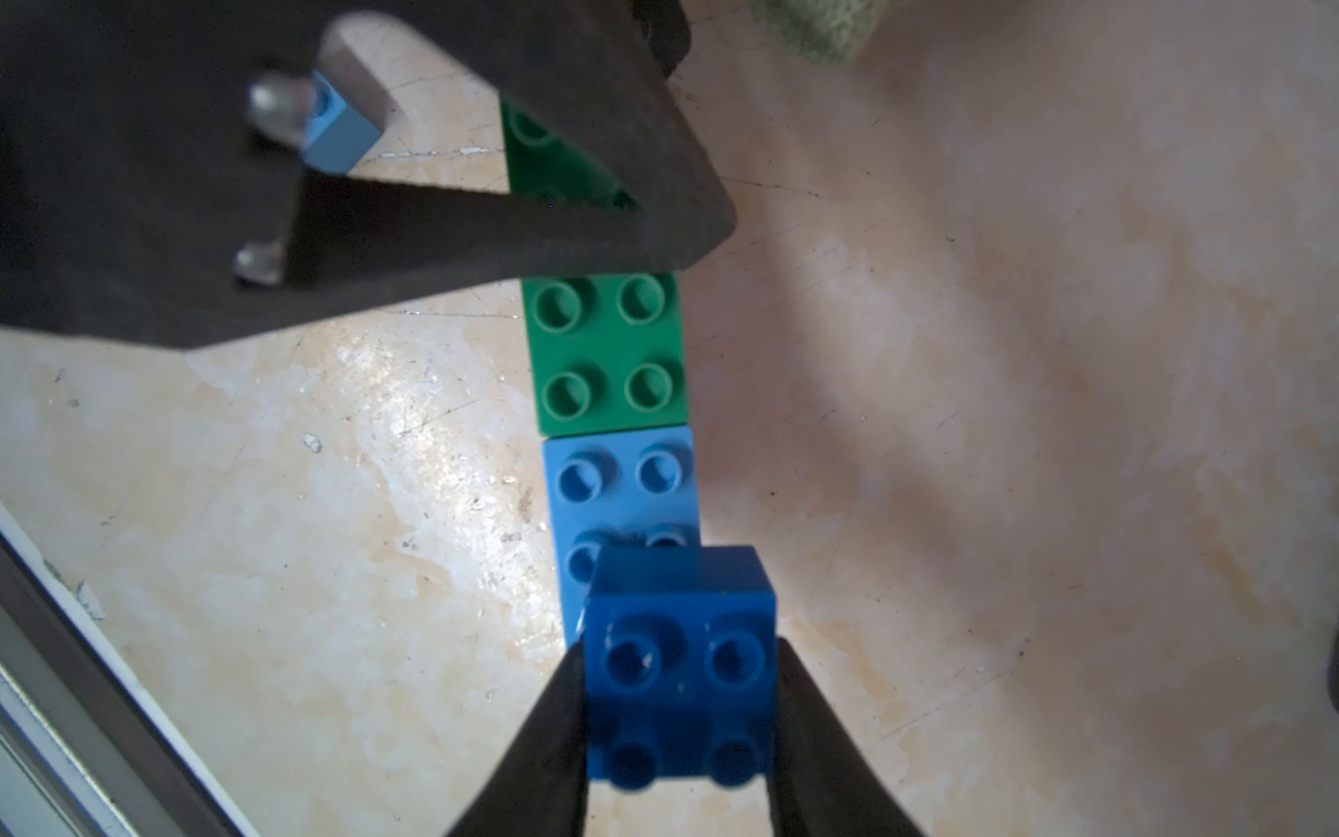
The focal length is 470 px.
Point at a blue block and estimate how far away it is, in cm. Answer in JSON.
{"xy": [681, 612], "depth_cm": 8.1}
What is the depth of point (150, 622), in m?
0.18
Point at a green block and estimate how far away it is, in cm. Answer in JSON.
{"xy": [602, 323], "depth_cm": 9.9}
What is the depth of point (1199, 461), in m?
0.18
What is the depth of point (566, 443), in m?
0.10
